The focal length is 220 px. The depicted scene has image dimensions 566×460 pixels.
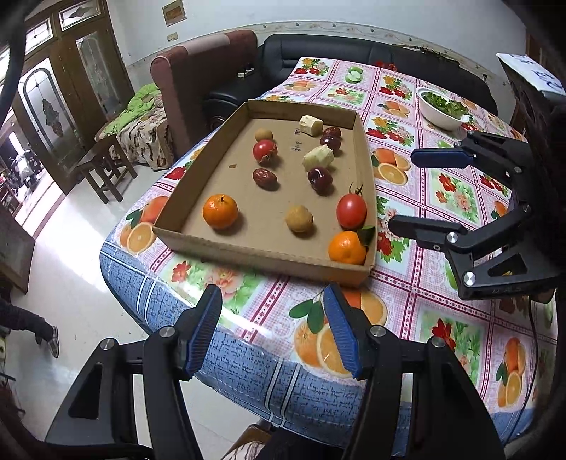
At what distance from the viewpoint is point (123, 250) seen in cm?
22.4

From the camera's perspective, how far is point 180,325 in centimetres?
8.1

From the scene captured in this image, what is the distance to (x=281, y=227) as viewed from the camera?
0.737ft

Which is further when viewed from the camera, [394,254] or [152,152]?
[152,152]

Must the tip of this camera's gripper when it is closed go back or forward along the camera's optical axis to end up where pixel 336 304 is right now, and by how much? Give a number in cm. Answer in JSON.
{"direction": "back", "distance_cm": 3.1}

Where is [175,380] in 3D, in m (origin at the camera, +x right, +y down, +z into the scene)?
(-0.032, 0.050, 0.056)

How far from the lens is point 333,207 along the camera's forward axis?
237 mm

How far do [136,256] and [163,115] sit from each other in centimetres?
169.1

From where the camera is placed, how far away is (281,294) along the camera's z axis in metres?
0.186

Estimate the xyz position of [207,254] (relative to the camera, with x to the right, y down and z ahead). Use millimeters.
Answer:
(-59, 21, 195)

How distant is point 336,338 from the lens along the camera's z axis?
92 mm

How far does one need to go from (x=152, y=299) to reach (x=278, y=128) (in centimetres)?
31.7

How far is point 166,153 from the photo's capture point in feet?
4.798

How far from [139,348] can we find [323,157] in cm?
25.3

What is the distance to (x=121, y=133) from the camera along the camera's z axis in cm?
150.4

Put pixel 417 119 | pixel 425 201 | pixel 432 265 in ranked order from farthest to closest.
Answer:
1. pixel 417 119
2. pixel 425 201
3. pixel 432 265

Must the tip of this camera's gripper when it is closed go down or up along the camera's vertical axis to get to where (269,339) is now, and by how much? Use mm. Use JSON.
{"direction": "down", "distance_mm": 51}

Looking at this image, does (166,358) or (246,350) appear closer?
(166,358)

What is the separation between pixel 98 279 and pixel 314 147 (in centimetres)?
150.9

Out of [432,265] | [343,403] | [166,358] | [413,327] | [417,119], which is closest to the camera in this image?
[166,358]

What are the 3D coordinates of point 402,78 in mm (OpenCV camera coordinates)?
(373, -440, 424)

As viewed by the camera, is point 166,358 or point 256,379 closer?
point 166,358

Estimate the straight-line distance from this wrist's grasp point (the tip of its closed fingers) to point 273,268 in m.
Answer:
0.052

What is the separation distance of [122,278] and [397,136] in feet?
1.585

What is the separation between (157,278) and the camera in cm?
20.0

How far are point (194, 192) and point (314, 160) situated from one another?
0.493 ft

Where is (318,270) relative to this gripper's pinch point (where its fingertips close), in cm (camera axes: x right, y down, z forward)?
(3.6, -0.5, 3.5)
